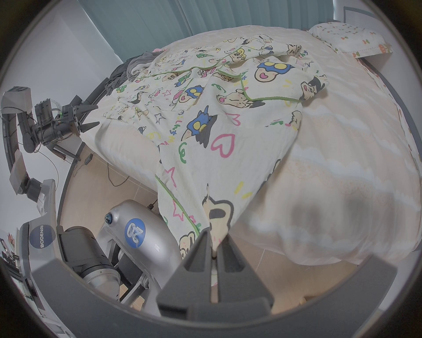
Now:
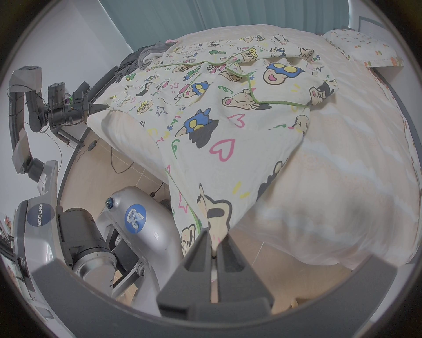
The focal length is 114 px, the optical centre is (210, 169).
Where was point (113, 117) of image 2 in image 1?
[106, 132]
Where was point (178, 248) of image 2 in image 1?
[179, 259]
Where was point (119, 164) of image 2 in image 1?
[115, 177]
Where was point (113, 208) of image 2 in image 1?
[113, 223]
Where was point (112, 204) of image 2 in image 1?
[111, 219]
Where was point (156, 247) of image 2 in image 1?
[158, 260]
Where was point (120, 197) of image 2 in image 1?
[118, 211]
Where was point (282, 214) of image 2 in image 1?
[274, 226]
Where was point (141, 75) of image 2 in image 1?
[131, 86]
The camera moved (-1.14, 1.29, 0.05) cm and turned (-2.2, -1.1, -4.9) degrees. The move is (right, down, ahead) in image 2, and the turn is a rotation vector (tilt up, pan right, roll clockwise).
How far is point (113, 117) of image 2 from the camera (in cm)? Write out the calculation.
Match in image 1: (106, 132)
Lens distortion: too large to triangulate
Depth ≈ 25.9 cm
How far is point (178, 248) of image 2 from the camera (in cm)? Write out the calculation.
Match in image 1: (179, 259)
Lens distortion: too large to triangulate
Depth ≈ 28.3 cm
